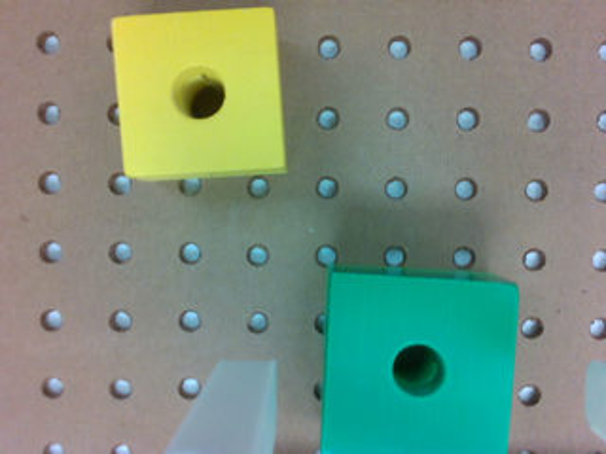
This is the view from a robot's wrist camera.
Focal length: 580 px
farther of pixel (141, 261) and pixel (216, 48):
pixel (141, 261)
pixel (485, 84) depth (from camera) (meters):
0.211
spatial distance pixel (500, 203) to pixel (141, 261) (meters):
0.133
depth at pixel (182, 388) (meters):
0.217
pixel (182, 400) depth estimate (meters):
0.217
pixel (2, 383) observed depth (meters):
0.217
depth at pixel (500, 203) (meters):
0.213
